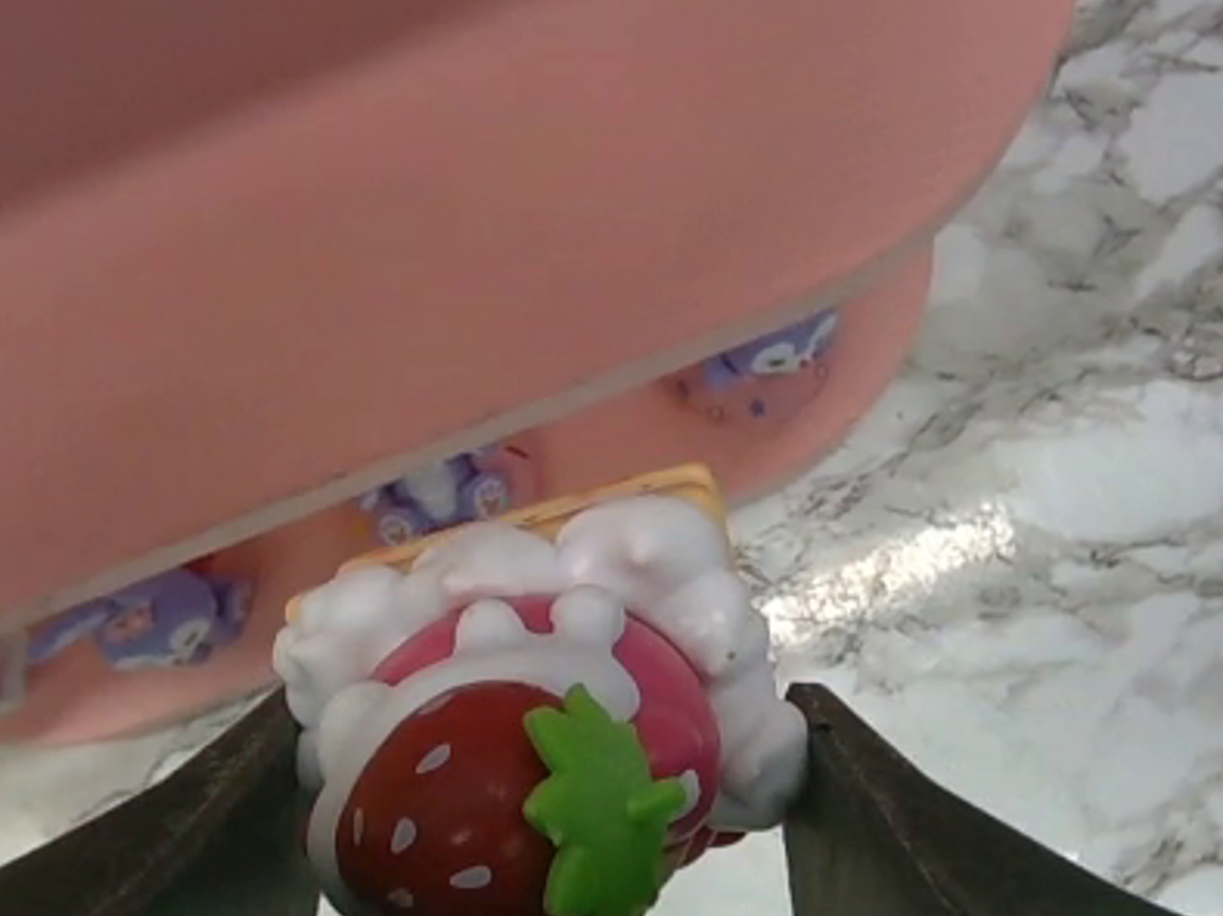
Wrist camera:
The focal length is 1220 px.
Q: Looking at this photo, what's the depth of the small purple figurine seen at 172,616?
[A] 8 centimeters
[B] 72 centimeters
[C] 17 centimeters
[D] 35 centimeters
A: D
